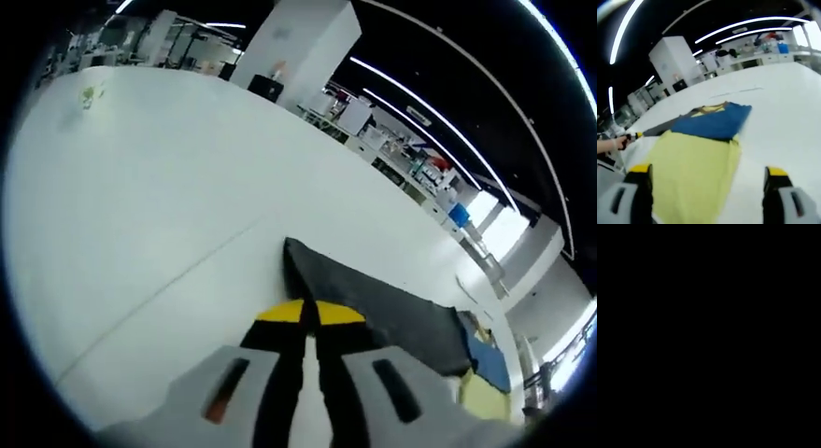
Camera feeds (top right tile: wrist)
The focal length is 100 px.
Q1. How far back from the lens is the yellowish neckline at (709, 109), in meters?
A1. 0.416 m

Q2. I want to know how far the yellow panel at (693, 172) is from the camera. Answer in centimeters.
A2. 18.5 cm

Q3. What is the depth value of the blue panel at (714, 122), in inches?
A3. 12.5 in

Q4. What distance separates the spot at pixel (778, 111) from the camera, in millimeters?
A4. 232 mm

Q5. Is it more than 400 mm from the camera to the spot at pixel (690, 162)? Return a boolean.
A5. false

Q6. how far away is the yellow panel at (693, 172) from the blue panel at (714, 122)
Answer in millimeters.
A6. 175 mm

